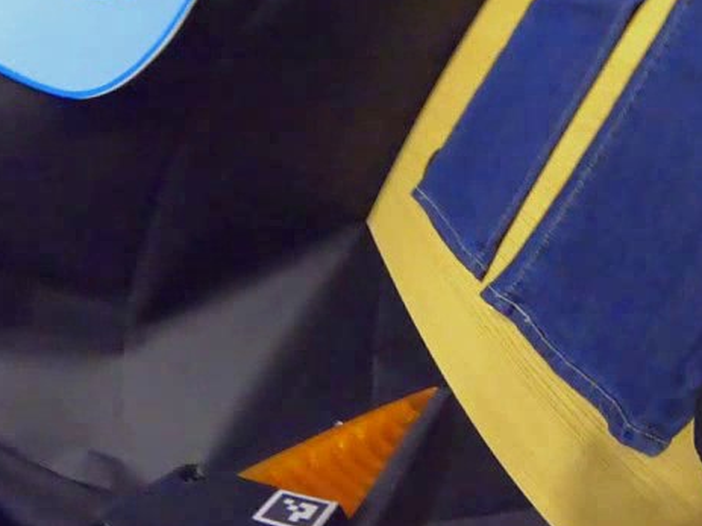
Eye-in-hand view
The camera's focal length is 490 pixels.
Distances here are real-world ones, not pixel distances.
From the point at column 416, row 211 to the point at column 657, row 235 it is 34.0 centimeters.
From where the picture was taken, the point at column 558, row 403 is about 30.1 centimeters away.
Between the point at column 657, row 235 and the point at column 485, row 35, the nearer to the camera turns out to be the point at column 657, row 235.
The nearer to the camera, of the point at column 311, row 325 and the point at column 338, row 87, is the point at column 338, row 87.
The distance from the camera to the point at column 416, row 211 comes out to 56.0 centimeters.
